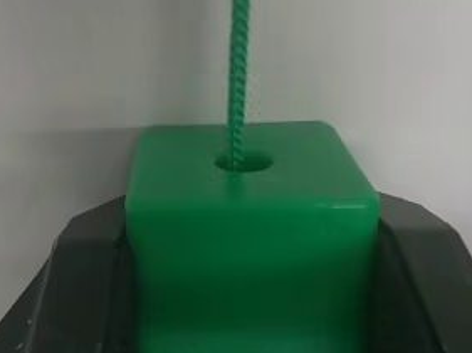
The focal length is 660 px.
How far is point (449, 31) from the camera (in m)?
0.10
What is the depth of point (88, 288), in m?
0.07
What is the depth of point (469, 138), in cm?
10.2
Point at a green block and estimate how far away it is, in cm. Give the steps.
Location: (252, 259)
Edges: (137, 269), (369, 265)
Apparent span = √((369 - 137)² + (269 - 265)²) = 232 px
Real span ≈ 2.7 cm
Depth = focal length · real span / apparent span = 660 · 2.7 / 232 = 7.7 cm
